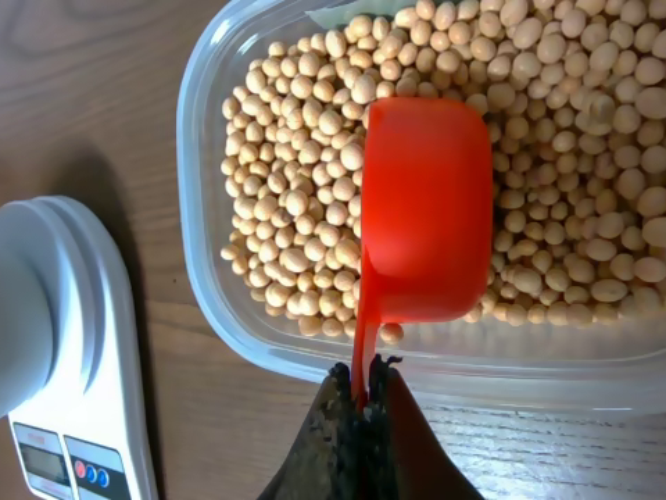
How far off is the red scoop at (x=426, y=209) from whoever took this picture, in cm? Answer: 10.3 cm
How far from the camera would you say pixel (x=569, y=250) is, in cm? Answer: 12.3 cm
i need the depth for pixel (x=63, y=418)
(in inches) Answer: 12.2 in
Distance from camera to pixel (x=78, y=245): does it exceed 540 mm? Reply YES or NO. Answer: NO
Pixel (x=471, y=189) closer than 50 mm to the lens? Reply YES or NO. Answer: NO
